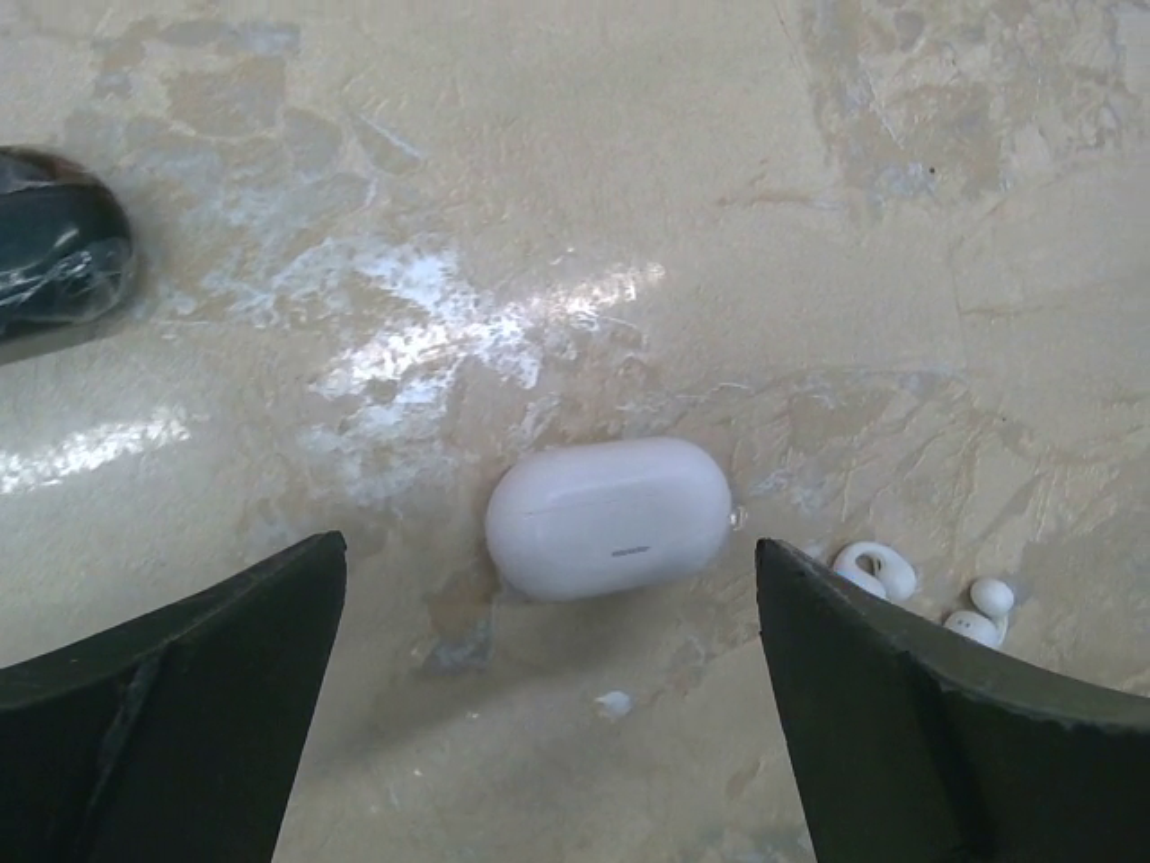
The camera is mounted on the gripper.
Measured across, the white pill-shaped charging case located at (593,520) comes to 3.8 cm.
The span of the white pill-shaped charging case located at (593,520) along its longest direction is 6.5 cm.
